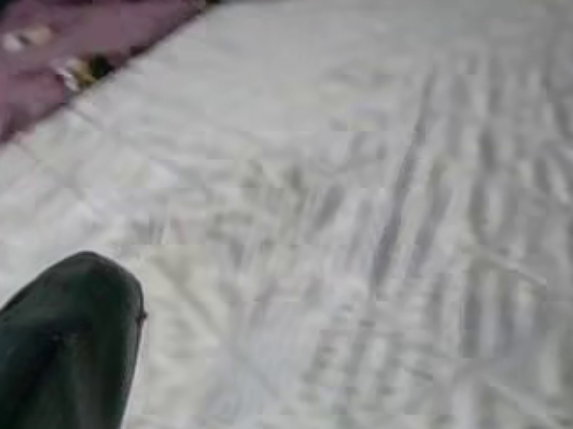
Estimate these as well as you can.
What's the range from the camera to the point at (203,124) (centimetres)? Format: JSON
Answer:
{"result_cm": 87.9}
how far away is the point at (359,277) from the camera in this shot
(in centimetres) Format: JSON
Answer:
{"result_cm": 51.7}
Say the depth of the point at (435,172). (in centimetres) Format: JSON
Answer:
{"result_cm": 65.3}
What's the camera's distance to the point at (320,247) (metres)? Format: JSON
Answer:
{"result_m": 0.567}
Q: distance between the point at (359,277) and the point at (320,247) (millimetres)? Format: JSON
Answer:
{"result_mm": 60}
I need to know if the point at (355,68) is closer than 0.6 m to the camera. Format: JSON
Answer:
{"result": false}
